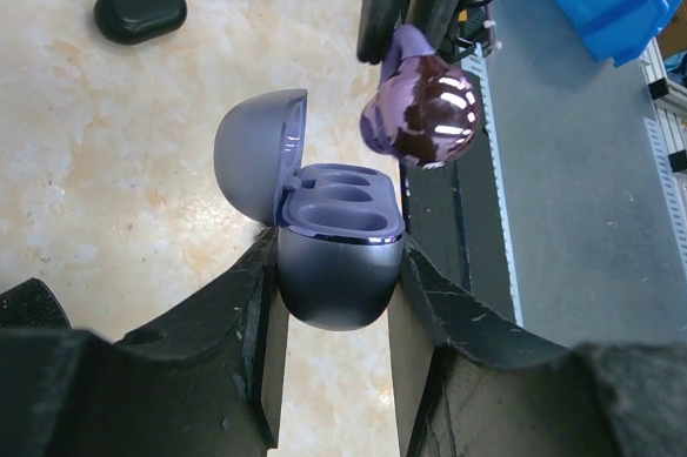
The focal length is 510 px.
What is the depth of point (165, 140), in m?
0.351
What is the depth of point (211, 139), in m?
0.369
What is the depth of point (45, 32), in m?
0.330
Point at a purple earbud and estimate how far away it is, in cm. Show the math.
Position in the image: (420, 119)
Edges: (403, 162), (443, 61)
Size in pixels = sqrt((443 - 403)^2 + (162 - 61)^2) = 109 px
Real size ≈ 1.9 cm
Depth = focal length * real size / size in pixels = 510 * 1.9 / 109 = 8.9 cm
